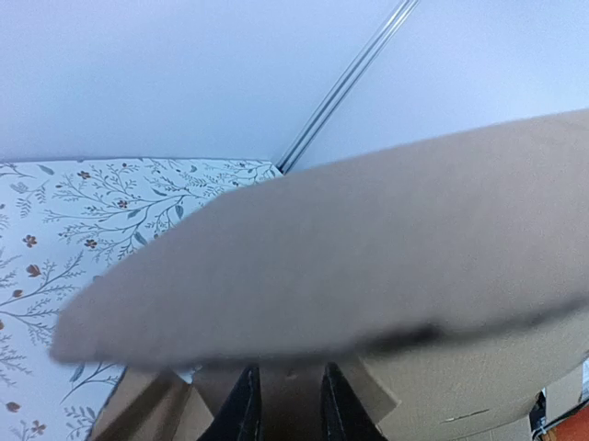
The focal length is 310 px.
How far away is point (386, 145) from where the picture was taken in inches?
28.11

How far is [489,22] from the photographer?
1.756 ft

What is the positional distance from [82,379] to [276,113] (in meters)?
0.614

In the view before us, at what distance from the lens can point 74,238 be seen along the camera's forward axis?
0.301 metres

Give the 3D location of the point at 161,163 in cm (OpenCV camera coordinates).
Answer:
(-22.9, -9.3, 51.4)

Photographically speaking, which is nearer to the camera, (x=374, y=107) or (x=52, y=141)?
(x=52, y=141)

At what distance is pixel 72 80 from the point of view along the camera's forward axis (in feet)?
0.995

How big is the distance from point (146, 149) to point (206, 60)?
0.181 meters

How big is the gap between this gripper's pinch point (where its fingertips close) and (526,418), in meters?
0.362

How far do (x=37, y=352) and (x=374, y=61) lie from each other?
0.838m

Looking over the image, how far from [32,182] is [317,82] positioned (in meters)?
0.600

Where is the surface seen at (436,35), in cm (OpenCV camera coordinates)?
(34.6, -43.2, 61.0)

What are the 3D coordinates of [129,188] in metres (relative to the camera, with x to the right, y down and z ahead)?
(-0.239, -0.040, 0.418)

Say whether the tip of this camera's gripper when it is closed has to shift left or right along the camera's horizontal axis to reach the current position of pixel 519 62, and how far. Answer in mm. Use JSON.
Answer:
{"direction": "right", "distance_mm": 508}

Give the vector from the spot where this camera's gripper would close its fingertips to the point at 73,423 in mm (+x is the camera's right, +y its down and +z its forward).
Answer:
(-177, 115, 80)

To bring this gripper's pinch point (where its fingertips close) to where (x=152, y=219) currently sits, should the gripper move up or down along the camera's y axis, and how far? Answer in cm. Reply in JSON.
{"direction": "up", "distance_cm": 4.8}

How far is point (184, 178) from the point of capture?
1.721 feet

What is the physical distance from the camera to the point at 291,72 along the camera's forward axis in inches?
23.26

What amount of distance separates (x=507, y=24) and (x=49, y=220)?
928 mm

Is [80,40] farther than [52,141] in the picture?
No

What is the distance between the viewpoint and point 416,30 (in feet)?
2.082

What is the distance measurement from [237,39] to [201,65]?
0.241 ft

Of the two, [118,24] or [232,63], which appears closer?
[118,24]

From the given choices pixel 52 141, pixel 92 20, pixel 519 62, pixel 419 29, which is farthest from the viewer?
pixel 419 29

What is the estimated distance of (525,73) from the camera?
51.3 centimetres

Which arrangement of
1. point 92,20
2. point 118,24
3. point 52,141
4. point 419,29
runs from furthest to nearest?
1. point 419,29
2. point 52,141
3. point 118,24
4. point 92,20

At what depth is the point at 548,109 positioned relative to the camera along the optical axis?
49.7 centimetres
